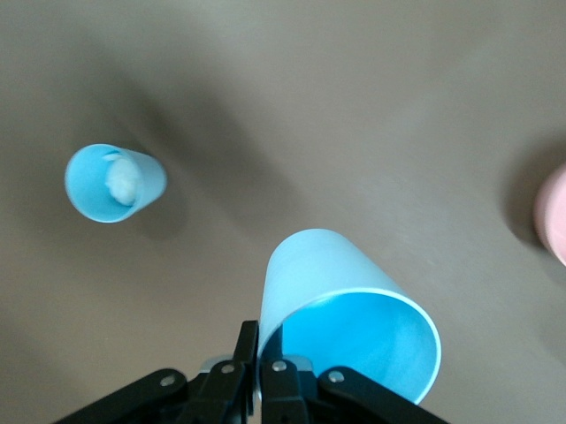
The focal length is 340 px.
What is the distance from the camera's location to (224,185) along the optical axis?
40.1 cm

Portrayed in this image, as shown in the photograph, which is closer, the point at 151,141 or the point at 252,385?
the point at 252,385

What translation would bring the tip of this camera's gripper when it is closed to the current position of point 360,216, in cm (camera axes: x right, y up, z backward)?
(9.7, 5.6, -23.0)

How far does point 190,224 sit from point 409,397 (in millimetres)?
323

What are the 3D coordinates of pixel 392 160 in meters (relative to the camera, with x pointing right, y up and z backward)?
(0.119, 0.059, -0.380)

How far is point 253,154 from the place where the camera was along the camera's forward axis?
39.1cm

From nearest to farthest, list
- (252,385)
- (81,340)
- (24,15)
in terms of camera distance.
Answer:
1. (252,385)
2. (24,15)
3. (81,340)

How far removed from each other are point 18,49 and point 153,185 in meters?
0.23

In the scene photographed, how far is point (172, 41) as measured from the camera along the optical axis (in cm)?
37.6

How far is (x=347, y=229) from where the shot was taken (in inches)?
15.65

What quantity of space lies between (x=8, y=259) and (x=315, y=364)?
45.5 cm

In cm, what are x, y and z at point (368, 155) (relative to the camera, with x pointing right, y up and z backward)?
(9.3, 6.5, -38.1)

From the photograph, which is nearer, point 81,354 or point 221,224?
point 221,224

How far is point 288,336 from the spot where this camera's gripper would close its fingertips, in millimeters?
41

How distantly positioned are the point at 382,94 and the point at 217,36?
0.19 meters

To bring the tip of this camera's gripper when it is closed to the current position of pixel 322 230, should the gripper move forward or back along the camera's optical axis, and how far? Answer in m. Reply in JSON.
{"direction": "forward", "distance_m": 0.055}

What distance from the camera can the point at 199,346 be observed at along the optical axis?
1.444 ft

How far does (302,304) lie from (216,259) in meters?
0.30

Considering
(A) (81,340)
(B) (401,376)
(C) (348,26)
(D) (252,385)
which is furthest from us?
(A) (81,340)

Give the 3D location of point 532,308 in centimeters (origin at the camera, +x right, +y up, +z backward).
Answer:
(28.9, -11.1, -39.6)

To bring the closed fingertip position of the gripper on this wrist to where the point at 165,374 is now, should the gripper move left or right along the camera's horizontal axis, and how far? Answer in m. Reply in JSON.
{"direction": "left", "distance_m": 0.028}

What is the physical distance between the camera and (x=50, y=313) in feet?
1.48

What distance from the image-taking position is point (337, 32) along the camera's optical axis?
0.36 m

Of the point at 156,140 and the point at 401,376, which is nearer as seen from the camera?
the point at 401,376

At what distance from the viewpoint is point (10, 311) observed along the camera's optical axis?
0.46m

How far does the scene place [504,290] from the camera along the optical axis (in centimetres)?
39.5

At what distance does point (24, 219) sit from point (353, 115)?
1.395ft
